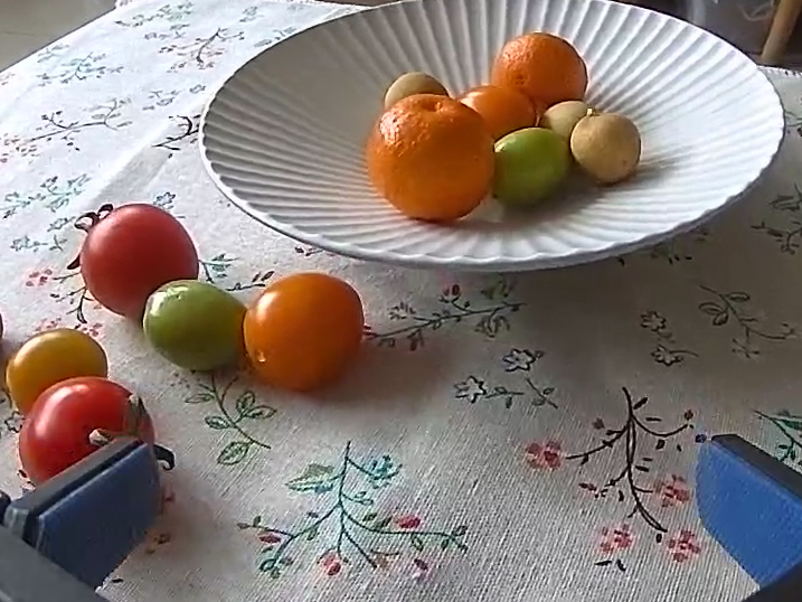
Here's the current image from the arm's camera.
**In image coordinates where x increases rightward, what sign, negative or positive, does the horizontal displacement from the tan round fruit at (604, 143) to the smooth orange fruit at (431, 149) have?**
negative

**Which of the image's two halves, left or right, should you print if you want the tan round fruit at (604, 143) out of the print?**
left

